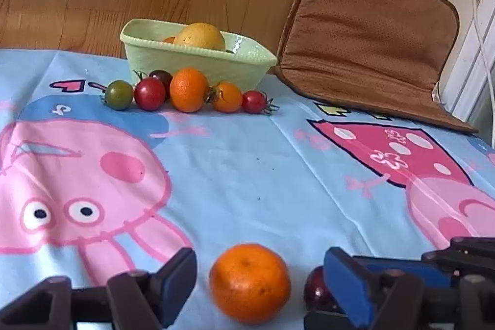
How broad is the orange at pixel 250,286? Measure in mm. About 35 mm.
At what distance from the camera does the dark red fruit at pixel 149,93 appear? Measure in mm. Depth: 307 mm.
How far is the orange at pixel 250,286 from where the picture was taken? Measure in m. The camera is 0.145 m from the orange at pixel 250,286.
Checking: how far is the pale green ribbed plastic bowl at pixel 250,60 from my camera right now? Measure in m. Roughly 0.359 m.
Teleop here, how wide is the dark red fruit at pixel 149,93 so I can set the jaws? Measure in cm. Roughly 2.9 cm.
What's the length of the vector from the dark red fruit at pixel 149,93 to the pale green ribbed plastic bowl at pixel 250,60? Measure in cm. 11.1 cm or so.
